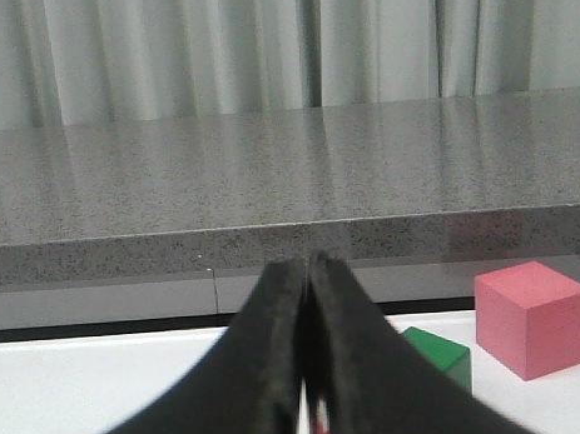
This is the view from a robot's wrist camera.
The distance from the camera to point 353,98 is 116 centimetres.
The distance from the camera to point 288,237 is 55 centimetres.
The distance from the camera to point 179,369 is 53 centimetres.
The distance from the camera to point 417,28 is 109 centimetres.
